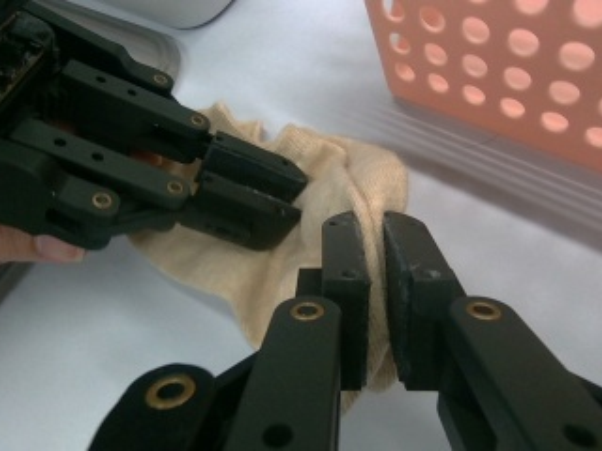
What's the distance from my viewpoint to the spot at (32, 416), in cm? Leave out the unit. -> 18
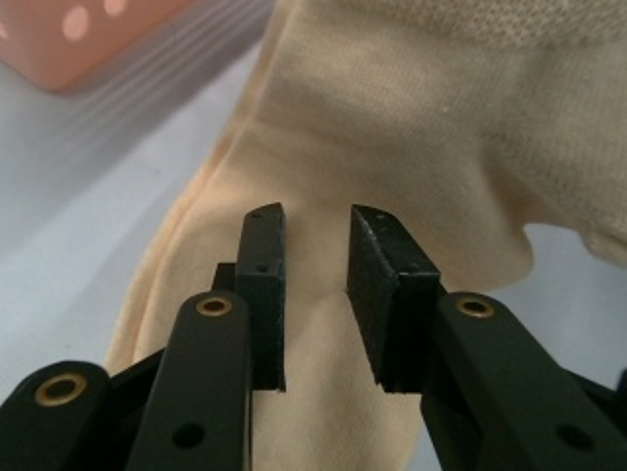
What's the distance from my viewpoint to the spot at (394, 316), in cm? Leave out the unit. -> 7
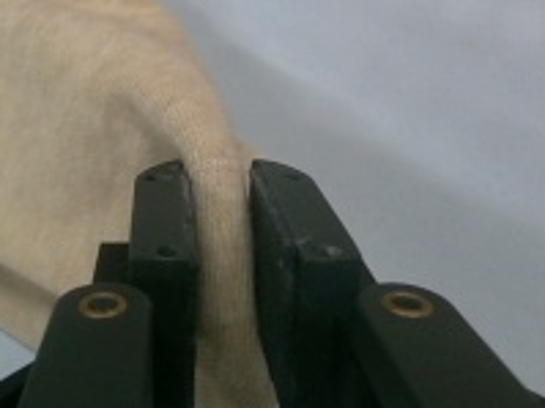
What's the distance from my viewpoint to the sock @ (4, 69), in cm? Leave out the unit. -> 12
